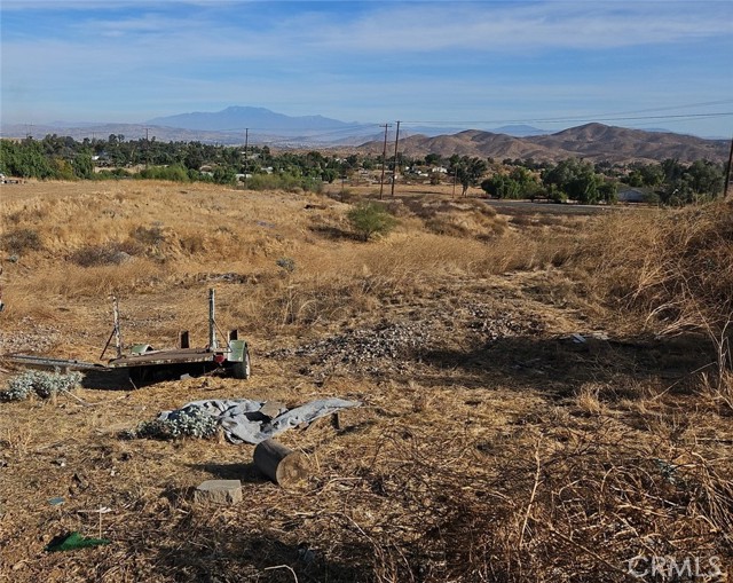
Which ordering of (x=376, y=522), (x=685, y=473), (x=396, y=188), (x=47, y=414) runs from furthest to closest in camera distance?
1. (x=396, y=188)
2. (x=47, y=414)
3. (x=376, y=522)
4. (x=685, y=473)

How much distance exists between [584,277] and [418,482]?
27.2 ft

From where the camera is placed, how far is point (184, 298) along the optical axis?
44.1 ft

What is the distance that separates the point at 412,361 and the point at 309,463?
3352mm

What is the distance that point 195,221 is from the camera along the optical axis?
24.0 metres

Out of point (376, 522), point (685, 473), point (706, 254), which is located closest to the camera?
point (685, 473)

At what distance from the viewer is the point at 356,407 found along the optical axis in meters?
6.29

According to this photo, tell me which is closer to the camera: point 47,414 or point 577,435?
point 577,435

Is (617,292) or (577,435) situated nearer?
(577,435)

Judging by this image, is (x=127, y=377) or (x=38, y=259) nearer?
(x=127, y=377)

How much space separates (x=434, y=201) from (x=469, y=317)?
126 feet

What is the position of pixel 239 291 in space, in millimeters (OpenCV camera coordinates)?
(-2712, 0, 13797)

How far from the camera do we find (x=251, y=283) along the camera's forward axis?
48.9ft

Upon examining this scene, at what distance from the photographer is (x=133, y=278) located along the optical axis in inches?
598

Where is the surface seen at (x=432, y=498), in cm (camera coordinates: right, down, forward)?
(39, 124, 386)

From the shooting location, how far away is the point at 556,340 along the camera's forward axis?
8.45 meters

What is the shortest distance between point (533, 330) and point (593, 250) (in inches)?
183

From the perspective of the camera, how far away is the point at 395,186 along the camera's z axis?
241 ft

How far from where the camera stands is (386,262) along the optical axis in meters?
14.5

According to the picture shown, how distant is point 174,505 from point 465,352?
4.88 meters

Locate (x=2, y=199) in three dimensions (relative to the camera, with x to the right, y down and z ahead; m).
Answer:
(-14.11, -3.56, 24.98)

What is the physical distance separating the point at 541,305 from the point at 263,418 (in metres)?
5.79

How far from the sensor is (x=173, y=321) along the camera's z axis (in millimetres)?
11016
